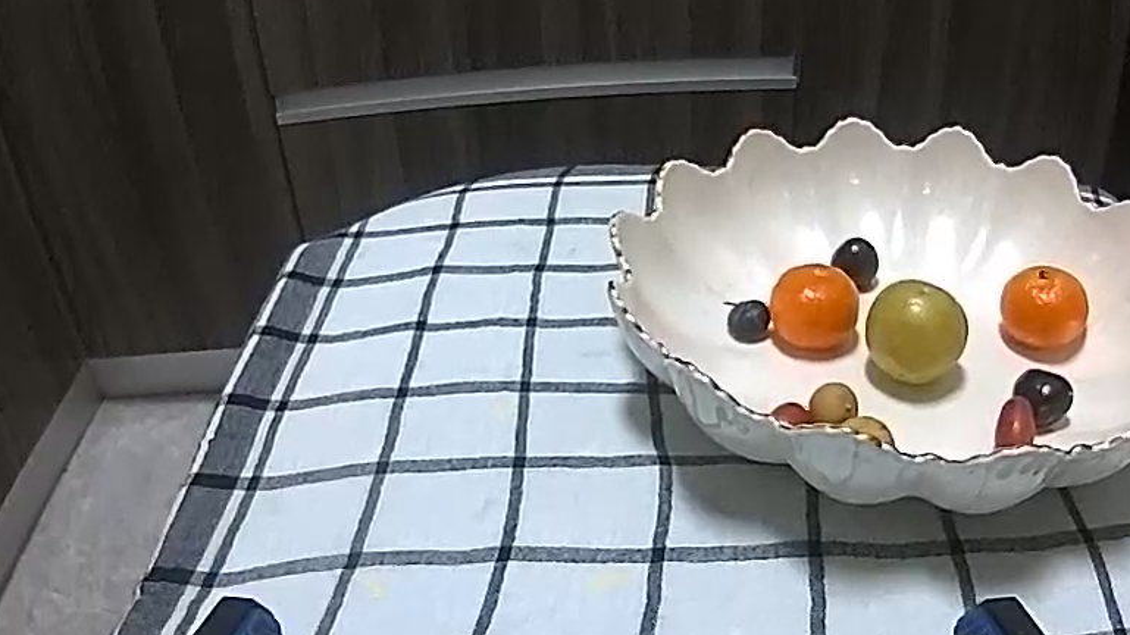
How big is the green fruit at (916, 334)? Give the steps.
Real size ≈ 4.6 cm
Endpoints: (916, 281), (916, 384)
Size in the image = 384 - 281 = 103 px
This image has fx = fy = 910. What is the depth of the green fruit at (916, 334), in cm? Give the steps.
Distance = focal length × real size / size in the image = 910 × 4.6 / 103 = 40.6 cm
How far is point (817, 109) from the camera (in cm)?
97.6
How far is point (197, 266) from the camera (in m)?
1.055
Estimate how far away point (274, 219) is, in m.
1.022
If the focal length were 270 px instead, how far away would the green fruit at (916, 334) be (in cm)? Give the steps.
Distance = focal length × real size / size in the image = 270 × 4.6 / 103 = 12.1 cm
